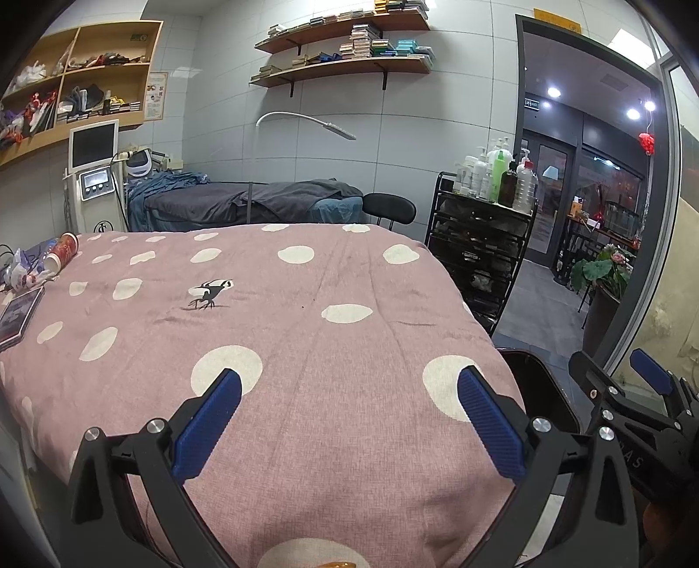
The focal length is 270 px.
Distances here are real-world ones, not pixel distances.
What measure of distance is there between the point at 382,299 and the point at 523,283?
10.382 ft

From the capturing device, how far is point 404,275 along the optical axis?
42.4 centimetres

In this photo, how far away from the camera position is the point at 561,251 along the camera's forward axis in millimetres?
3192

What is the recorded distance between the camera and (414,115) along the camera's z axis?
1.168 m

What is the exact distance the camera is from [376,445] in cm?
15.5

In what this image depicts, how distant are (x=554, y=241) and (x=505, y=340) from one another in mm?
3142

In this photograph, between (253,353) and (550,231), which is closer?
(253,353)

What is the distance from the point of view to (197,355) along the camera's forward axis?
22.5 centimetres

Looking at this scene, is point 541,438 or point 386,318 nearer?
point 541,438

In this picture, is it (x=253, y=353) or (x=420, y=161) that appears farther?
(x=420, y=161)

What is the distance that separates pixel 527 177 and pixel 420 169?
701 millimetres

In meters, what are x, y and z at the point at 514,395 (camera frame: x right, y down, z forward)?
(0.165, 0.101, 0.219)

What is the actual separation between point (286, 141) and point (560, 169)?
13.378ft

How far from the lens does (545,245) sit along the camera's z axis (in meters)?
3.501

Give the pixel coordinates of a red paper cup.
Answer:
(60, 253)

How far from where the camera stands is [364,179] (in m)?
1.461

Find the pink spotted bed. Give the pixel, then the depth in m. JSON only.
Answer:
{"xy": [306, 349], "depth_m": 0.248}

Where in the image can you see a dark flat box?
(19,314)

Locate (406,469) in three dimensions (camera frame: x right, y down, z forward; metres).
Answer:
(0.035, 0.109, 0.139)

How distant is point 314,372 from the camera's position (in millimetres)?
218
